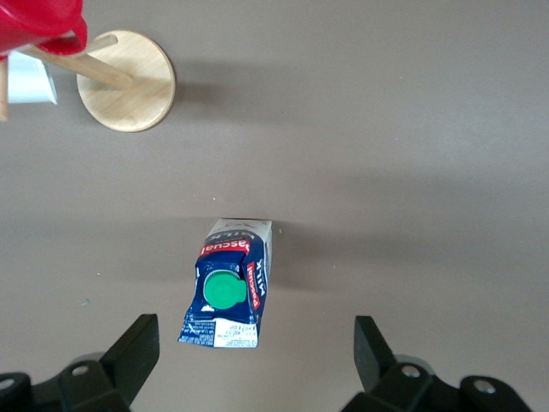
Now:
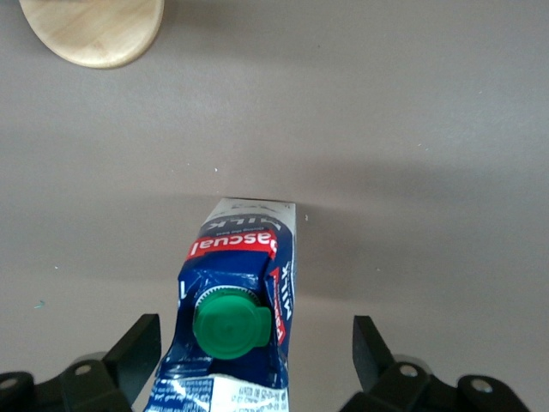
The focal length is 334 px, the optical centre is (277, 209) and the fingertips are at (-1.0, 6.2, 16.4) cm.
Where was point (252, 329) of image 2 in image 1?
[235, 292]
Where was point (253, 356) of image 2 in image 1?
[237, 307]
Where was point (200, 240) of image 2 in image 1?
[206, 246]
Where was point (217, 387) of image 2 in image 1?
[217, 326]
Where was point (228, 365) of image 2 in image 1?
[223, 313]
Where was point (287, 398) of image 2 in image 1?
[256, 331]
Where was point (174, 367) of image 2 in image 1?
[194, 315]
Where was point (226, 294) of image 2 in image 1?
[221, 274]
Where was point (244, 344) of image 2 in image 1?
[231, 300]
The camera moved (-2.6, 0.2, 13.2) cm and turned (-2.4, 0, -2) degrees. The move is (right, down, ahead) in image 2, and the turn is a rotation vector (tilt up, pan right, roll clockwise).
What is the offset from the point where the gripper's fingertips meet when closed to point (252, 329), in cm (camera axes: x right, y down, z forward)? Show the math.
Same point in image 1: (235, 292)
Lens distortion: small
With the camera's turn undone = (235, 292) rotated by (2.4, 0, 2) degrees = (233, 276)
Disparity in y = 276 - 329 = -53 px
Pixels from centre = 276 - 209 = 67 px
Depth = (focal length * move down - pixels from centre * move ahead) / disparity = (334 * 0.2 - 67 * 13.2) / (-53) = (66.8 - 884.4) / (-53) = -817.6 / (-53) = 15.4 cm
Right of the camera = (x - centre x) * depth / focal length = (252 - 277) * 15.4 / 334 = -1.2 cm
Down from the camera = (y - centre y) * depth / focal length = (329 - 209) * 15.4 / 334 = 5.5 cm
From the fingertips = (right, down, depth) - fingertips = (-1.2, 5.5, 15.4) - (-1.0, 6.2, 16.4) = (-0.2, -0.7, -1.0) cm
Would closing now pinch that exact spot? yes
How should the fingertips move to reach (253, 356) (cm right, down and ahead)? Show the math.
Same point in image 1: (237, 307)
Lens distortion: small
With the camera's turn undone = (237, 307) rotated by (2.4, 0, 2) degrees = (234, 291)
Disparity in y = 291 - 356 = -65 px
Pixels from centre = 291 - 209 = 82 px
Depth = (focal length * move down - pixels from centre * move ahead) / disparity = (334 * 0.2 - 82 * 13.2) / (-65) = (66.8 - 1082.4) / (-65) = -1015.6 / (-65) = 15.6 cm
Right of the camera = (x - centre x) * depth / focal length = (253 - 277) * 15.6 / 334 = -1.1 cm
Down from the camera = (y - centre y) * depth / focal length = (356 - 209) * 15.6 / 334 = 6.9 cm
From the fingertips = (right, down, depth) - fingertips = (-1.1, 6.9, 15.6) - (-1.0, 6.2, 16.4) = (-0.1, 0.7, -0.8) cm
Would closing now pinch that exact spot? yes
